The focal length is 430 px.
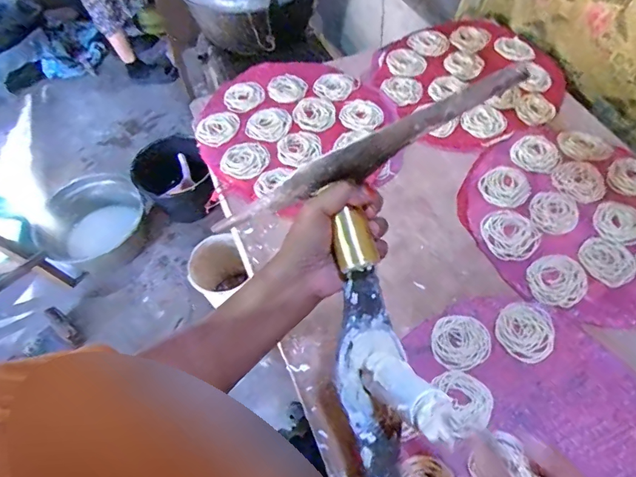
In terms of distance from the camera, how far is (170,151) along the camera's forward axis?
6.007 feet

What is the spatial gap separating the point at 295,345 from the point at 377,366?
23.1 cm

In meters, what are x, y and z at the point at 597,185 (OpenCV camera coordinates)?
(0.435, -0.081, 0.661)

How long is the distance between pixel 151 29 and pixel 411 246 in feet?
8.052

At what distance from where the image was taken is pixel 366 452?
36.5cm

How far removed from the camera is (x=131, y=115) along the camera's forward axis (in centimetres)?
237.0

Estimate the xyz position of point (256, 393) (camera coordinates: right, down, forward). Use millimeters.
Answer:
(-214, 544, 1488)

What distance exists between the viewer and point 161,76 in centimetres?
244.2

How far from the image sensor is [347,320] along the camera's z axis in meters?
0.378

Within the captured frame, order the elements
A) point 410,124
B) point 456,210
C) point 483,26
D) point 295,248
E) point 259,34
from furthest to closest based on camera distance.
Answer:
point 259,34
point 483,26
point 456,210
point 295,248
point 410,124

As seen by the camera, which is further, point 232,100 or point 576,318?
point 232,100

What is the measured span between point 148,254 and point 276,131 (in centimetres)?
122.6

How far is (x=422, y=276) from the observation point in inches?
23.93

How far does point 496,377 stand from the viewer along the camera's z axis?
1.704 feet

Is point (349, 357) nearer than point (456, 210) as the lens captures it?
Yes

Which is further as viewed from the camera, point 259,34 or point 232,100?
point 259,34

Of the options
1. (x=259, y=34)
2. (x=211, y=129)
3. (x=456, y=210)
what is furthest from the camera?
(x=259, y=34)

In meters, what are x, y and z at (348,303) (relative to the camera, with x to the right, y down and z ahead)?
(0.028, 0.058, 0.381)

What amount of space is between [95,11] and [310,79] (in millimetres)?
1842

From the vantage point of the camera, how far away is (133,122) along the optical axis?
2.317 meters

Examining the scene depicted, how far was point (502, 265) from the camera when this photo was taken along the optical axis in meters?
0.605

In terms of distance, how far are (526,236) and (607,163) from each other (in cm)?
20.9

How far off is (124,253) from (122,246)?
0.092ft
